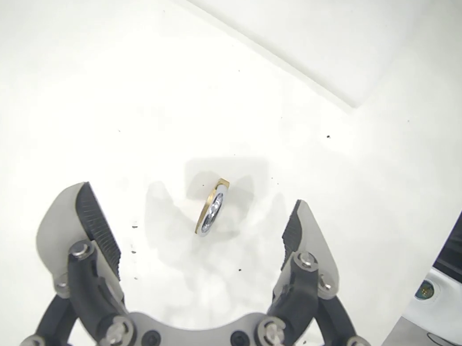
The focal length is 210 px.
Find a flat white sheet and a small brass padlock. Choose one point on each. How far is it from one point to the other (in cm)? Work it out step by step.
Flat white sheet: at (269, 42), depth: about 17.3 cm
Small brass padlock: at (210, 210), depth: about 17.5 cm
Difference across the image: about 14.9 cm
Depth difference = 17.5 - 17.3 = 0.2 cm
Distance = sqrt(difference across the image^2 + depth difference^2) = sqrt(14.9^2 + 0.2^2) = 14.9 cm
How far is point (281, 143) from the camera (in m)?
0.18
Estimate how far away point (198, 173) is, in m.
0.19
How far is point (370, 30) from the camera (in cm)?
16.5
